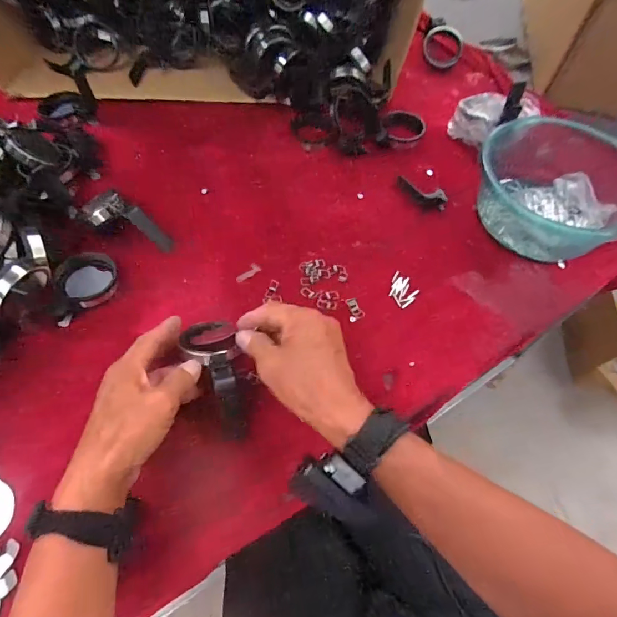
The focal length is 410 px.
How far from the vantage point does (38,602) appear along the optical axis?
246 mm

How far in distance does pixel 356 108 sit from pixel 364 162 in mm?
82

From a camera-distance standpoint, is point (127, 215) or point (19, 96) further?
point (19, 96)

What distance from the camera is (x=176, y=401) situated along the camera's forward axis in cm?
33.8

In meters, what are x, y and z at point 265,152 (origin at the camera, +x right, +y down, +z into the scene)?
(-0.065, -0.237, 0.621)

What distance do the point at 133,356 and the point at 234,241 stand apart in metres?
0.234

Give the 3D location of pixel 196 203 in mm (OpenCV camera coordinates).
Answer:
(-156, -146, 569)

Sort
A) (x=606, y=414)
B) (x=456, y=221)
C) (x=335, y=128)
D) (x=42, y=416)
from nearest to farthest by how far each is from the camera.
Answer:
(x=42, y=416) < (x=456, y=221) < (x=335, y=128) < (x=606, y=414)

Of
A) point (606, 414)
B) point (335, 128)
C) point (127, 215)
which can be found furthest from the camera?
point (606, 414)

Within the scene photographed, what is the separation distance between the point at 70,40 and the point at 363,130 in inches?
20.05

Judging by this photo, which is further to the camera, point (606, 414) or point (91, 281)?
point (606, 414)

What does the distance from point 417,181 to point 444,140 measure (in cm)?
10.1

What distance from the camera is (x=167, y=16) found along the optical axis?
70.4 centimetres

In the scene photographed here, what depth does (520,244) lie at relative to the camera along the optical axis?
20.79 inches

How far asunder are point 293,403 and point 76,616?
193mm

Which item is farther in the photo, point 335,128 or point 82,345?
point 335,128

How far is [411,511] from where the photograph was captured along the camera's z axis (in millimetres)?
319

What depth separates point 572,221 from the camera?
535mm

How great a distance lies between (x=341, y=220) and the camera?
572 millimetres

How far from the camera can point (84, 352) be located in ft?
1.502

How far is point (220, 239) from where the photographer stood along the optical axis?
543 millimetres

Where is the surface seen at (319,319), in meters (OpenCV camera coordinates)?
(0.010, 0.010, 0.368)

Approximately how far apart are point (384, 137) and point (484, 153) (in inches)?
6.88
